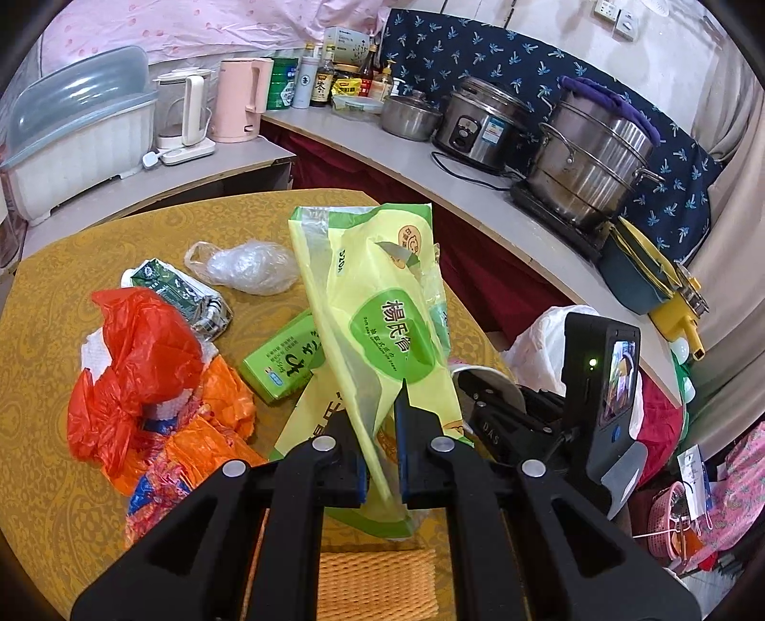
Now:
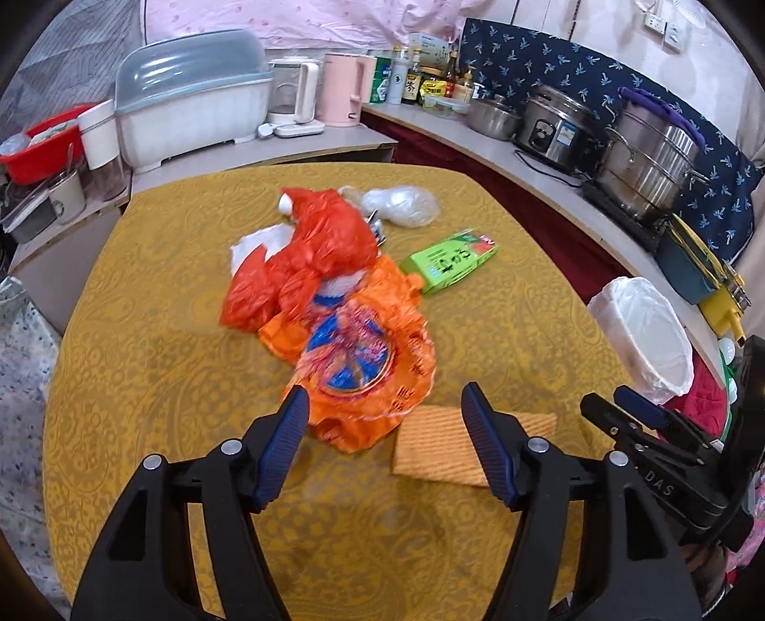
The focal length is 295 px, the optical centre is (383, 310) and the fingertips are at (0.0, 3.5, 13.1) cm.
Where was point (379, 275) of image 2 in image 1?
[214, 384]
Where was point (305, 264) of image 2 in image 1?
[117, 403]
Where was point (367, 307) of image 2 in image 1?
[175, 464]
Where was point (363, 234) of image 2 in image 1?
[169, 356]
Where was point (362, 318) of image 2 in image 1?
[173, 478]
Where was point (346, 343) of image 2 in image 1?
[166, 502]
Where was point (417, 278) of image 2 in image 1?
[242, 405]
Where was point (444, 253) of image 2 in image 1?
[294, 343]
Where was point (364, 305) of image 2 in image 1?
[172, 461]
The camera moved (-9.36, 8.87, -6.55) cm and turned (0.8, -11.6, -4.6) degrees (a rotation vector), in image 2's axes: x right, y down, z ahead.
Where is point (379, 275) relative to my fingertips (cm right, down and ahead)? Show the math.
In image 1: (214, 384)
Lens distortion: too large to triangulate
Depth by eye: about 29.3 cm
Right of the camera = (x - centre x) * depth / focal length = (379 - 383) * 29.3 / 295 = -0.4 cm
Down from the camera = (y - centre y) * depth / focal length = (275 - 310) * 29.3 / 295 = -3.5 cm
From the fingertips = (right, down, depth) - fingertips = (-0.4, -3.5, 29.3) - (0.0, 3.5, 13.1) = (-0.4, -7.0, 16.2) cm
Between the fingers? no
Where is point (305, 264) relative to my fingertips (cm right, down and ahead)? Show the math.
In image 1: (117, 403)
Lens distortion: too large to triangulate
Depth by eye: about 22.9 cm
Right of the camera: about -6.3 cm
Down from the camera: about -3.6 cm
From the fingertips = (right, down, depth) - fingertips = (-6.3, -3.6, 22.9) - (0.0, 3.5, 13.1) = (-6.3, -7.1, 9.8) cm
Between the fingers? no
